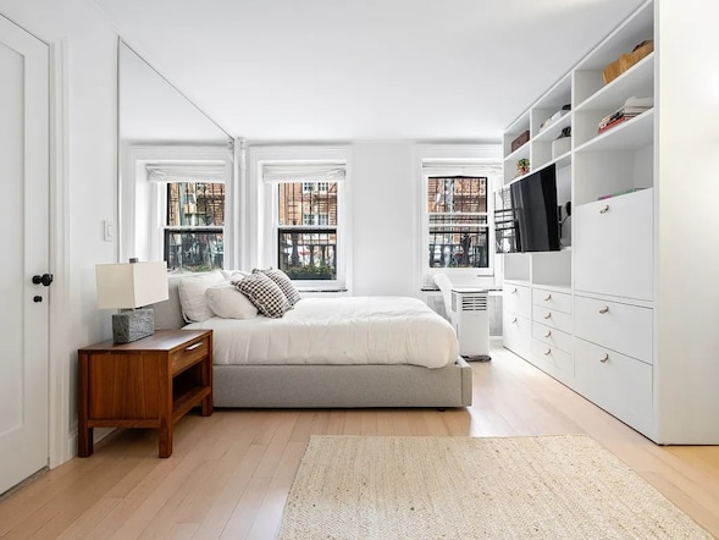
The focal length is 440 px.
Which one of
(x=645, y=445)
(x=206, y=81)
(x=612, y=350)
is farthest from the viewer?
(x=206, y=81)

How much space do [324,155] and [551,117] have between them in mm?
2485

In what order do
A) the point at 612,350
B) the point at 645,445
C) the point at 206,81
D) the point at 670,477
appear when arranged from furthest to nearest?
1. the point at 206,81
2. the point at 612,350
3. the point at 645,445
4. the point at 670,477

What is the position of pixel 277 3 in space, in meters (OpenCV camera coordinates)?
(-0.47, -1.51, 2.47)

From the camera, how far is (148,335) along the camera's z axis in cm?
252

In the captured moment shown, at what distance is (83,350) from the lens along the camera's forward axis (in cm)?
219

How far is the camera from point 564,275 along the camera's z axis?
14.0 ft

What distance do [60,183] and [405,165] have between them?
3.84 m

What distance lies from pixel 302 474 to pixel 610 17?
125 inches

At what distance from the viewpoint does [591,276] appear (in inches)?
122

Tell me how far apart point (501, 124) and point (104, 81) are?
148 inches

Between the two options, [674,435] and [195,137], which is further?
[195,137]

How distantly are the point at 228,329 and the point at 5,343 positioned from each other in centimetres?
126

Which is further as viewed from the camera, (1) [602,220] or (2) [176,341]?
(1) [602,220]

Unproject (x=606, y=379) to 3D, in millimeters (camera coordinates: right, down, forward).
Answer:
(1620, 719, 2924)

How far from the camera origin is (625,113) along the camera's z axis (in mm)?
2792

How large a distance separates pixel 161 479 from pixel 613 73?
358 centimetres

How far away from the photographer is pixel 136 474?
204cm

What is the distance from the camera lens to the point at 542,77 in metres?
3.61

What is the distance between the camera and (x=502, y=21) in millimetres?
2730

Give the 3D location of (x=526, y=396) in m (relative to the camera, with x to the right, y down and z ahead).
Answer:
(1.23, 0.93, 3.25)

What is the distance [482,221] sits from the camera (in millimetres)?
5552

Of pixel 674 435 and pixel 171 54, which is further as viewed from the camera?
pixel 171 54
